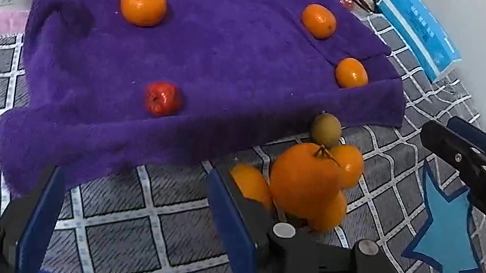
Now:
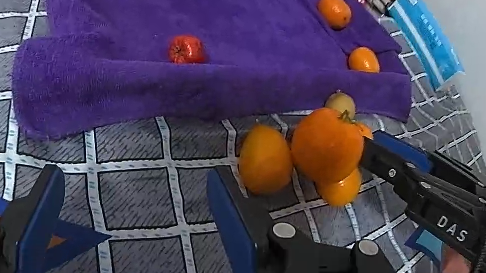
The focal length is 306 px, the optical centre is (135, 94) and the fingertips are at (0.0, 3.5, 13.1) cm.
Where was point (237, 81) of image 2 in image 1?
[215, 122]
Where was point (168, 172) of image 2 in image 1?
[150, 220]
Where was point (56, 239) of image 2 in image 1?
out of view
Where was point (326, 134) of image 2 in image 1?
[303, 172]
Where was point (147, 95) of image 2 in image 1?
[124, 152]
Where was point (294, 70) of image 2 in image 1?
[276, 97]
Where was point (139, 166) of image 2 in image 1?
[122, 218]
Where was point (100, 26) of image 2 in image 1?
[73, 88]
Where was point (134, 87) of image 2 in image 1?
[109, 148]
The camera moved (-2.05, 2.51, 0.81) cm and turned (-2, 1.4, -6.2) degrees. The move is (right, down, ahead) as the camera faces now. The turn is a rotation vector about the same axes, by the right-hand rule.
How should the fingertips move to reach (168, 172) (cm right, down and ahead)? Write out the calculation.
Same point in image 1: (150, 220)
Lens distortion: small
Corrected for the turn = (150, 220) rotated by (2, -1.4, 6.2) degrees = (129, 208)
Disparity in x = 129 − 168 = -39 px
Pixels from centre = 129 − 135 = -6 px
Depth = (focal length × move right − pixels from centre × move ahead) ÷ disparity = (306 × (-2.05) − (-6) × 0.81) ÷ (-39) = (-627.3 − (-4.86)) ÷ (-39) = -622.44 ÷ (-39) = 16.0 cm
Right of the camera = (x − centre x) × depth ÷ focal length = (168 − 135) × 16.0 ÷ 306 = 1.7 cm
Down from the camera = (y − centre y) × depth ÷ focal length = (172 − 94) × 16.0 ÷ 306 = 4.1 cm
From the fingertips = (right, down, depth) − fingertips = (1.7, 4.1, 16.0) − (0.0, 3.5, 13.1) = (1.7, 0.6, 2.9) cm
Between the fingers? no
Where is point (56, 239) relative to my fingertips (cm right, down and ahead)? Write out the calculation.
Same point in image 1: out of view, so can't triangulate
Depth ≈ 12.4 cm
Right of the camera ≈ -3.6 cm
Down from the camera ≈ 6.6 cm
From the fingertips = (right, down, depth) − fingertips = (-3.6, 6.6, 12.4) − (0.0, 3.5, 13.1) = (-3.6, 3.1, -0.7) cm
Between the fingers? no
